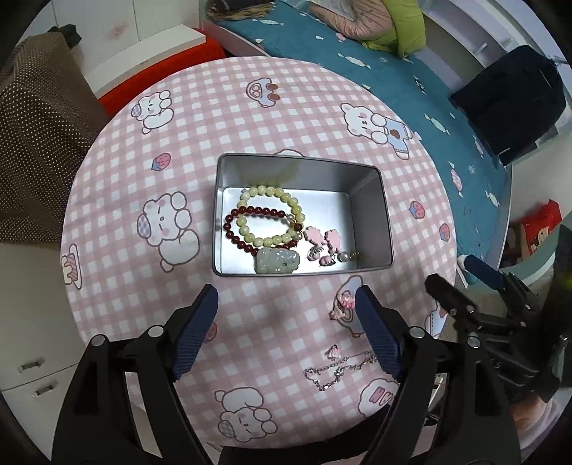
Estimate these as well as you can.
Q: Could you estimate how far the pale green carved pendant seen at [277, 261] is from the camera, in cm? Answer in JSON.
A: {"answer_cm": 20.6}
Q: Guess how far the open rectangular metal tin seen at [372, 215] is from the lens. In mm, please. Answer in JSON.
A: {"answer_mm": 202}
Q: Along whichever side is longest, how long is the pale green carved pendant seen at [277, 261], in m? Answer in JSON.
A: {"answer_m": 0.043}
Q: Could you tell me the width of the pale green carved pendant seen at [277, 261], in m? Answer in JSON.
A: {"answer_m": 0.024}
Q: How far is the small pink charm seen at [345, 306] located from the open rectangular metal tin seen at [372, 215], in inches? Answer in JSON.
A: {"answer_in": 3.8}
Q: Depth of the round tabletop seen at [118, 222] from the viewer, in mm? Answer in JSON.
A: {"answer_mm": 189}
